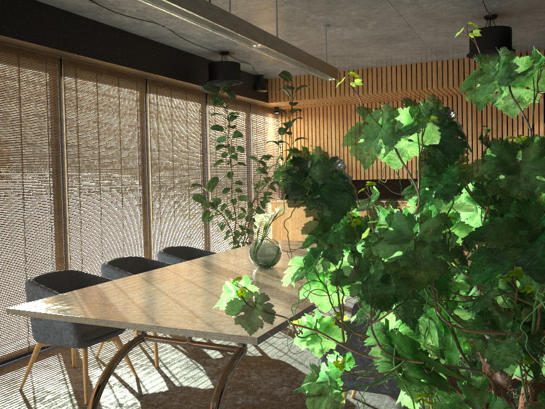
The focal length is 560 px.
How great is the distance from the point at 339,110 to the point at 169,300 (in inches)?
299

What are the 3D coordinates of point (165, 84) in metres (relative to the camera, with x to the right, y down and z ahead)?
(-1.48, -1.66, 7.63)

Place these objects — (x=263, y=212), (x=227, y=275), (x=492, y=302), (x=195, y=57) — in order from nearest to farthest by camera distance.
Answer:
(x=492, y=302)
(x=227, y=275)
(x=195, y=57)
(x=263, y=212)

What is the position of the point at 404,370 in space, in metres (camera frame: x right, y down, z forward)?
(0.21, 0.26, 0.89)

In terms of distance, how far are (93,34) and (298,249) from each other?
325 cm

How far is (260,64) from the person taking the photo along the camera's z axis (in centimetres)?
869

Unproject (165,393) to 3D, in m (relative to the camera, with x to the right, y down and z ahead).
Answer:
(-0.87, 1.53, 4.55)

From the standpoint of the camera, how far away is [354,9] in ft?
19.3

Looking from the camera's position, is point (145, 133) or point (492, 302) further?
point (145, 133)

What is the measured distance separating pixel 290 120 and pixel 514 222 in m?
7.64

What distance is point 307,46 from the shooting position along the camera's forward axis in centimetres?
750

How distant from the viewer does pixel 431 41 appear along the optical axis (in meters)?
7.39

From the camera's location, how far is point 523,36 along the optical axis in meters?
7.27

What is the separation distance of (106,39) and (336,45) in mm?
3038

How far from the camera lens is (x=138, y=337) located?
401 centimetres

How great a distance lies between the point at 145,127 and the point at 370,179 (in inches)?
188

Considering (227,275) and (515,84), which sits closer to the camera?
(515,84)

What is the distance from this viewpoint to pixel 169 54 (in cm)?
730

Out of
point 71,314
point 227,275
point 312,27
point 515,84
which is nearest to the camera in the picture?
point 515,84

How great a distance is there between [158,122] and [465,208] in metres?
6.74

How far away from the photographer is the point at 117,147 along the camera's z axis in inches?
265

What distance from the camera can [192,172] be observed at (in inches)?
324

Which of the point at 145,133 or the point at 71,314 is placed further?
the point at 145,133
